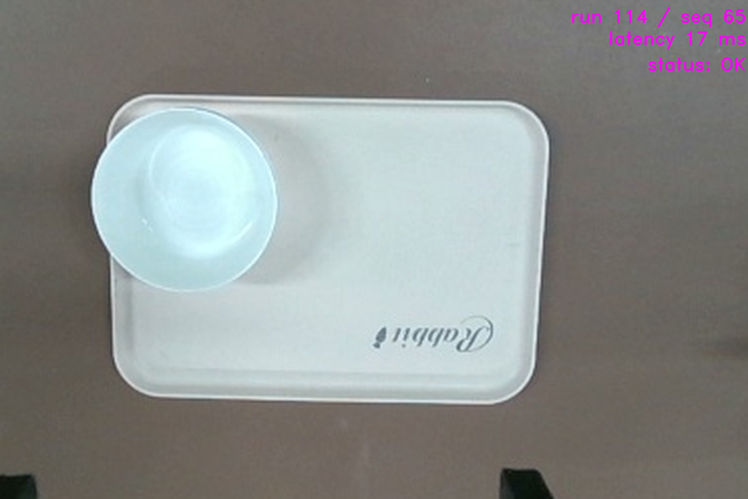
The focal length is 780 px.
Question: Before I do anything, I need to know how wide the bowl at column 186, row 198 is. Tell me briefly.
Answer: 4.7 inches, roughly.

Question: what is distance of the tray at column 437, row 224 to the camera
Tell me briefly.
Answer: I'd say 22.1 inches.

